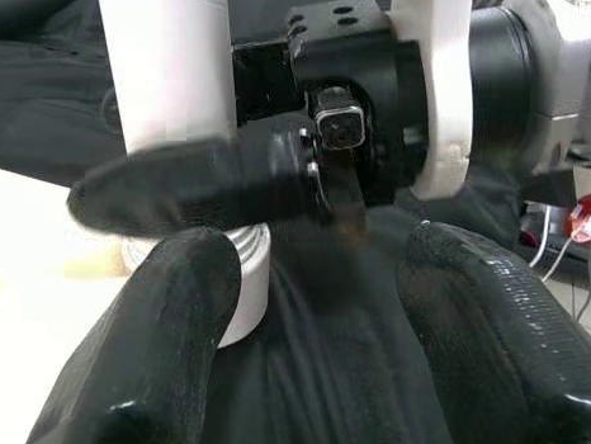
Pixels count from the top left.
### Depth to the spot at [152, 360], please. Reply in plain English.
The depth of the spot at [152, 360] is 2.4 inches.

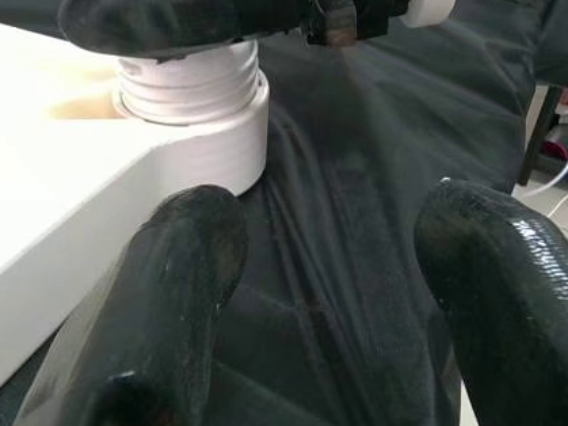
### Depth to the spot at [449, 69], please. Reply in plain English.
The depth of the spot at [449, 69] is 10.6 inches.

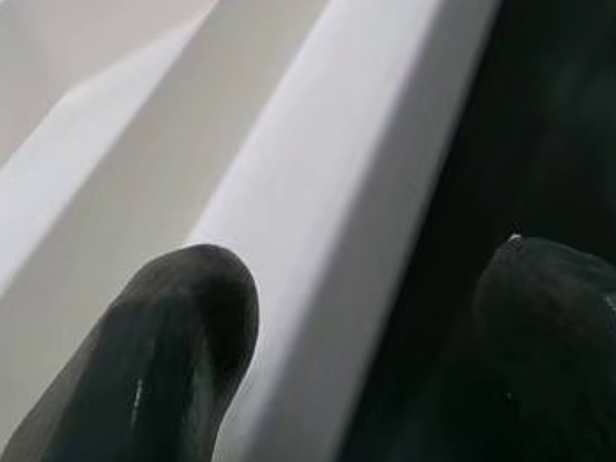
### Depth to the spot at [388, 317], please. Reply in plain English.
The depth of the spot at [388, 317] is 5.1 inches.

